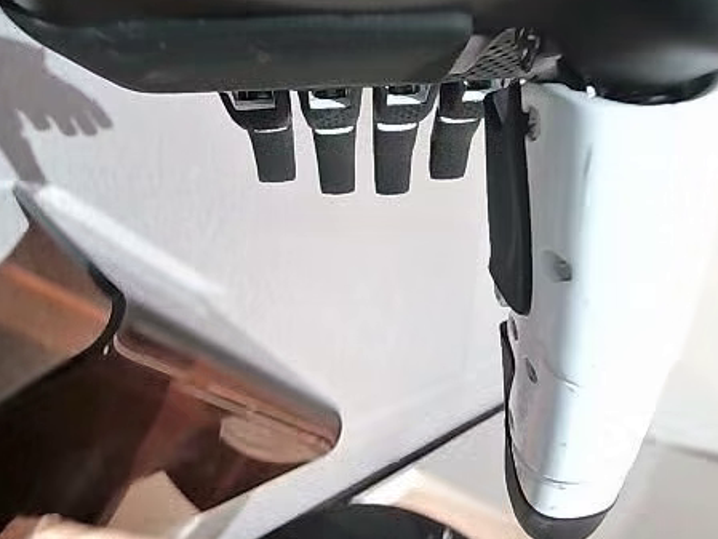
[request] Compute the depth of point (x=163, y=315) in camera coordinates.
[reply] 14.0 inches
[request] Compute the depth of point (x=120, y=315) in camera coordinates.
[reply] 12.5 inches
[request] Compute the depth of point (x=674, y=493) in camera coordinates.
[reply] 48.3 inches
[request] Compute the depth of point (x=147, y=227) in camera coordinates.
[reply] 26.8 inches
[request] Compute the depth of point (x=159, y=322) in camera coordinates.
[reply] 13.6 inches
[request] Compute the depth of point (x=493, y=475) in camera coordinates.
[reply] 49.0 inches
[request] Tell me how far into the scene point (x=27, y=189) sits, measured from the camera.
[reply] 22.5 inches
